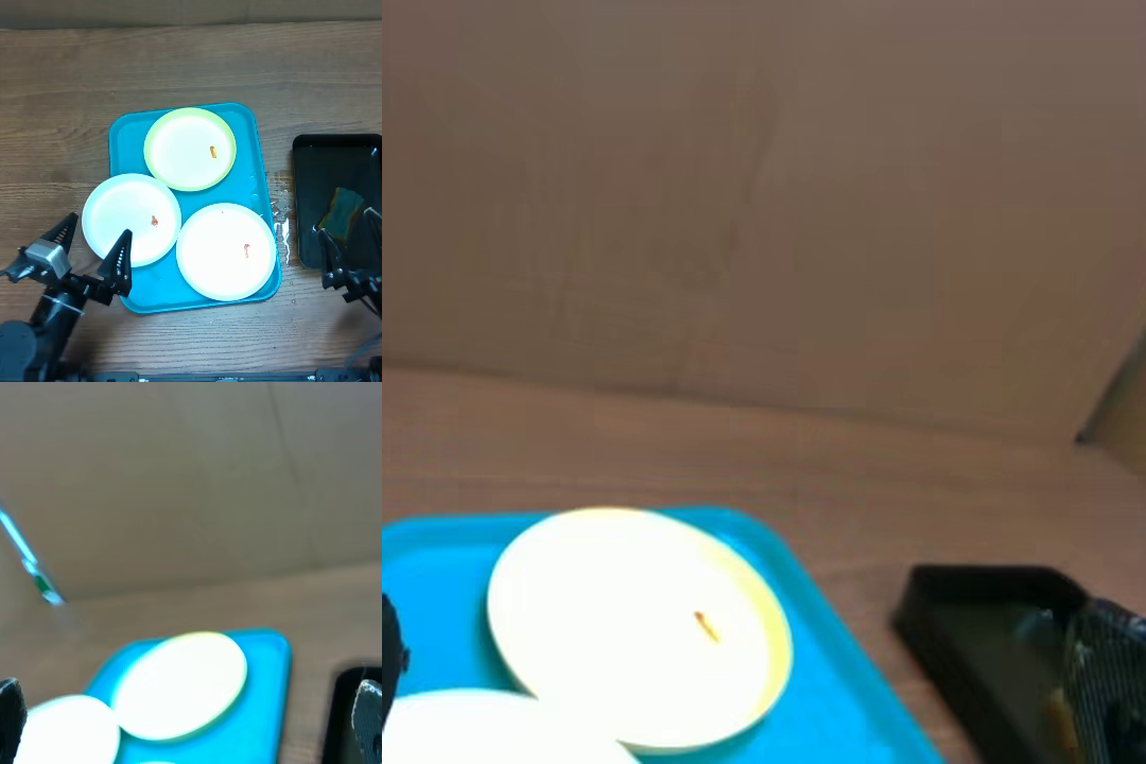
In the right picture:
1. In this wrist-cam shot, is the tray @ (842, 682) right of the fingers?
yep
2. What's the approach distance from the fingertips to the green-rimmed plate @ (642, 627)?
roughly 24.6 centimeters
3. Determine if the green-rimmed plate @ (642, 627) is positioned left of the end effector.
yep
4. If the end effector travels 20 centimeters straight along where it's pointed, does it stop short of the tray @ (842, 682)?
yep
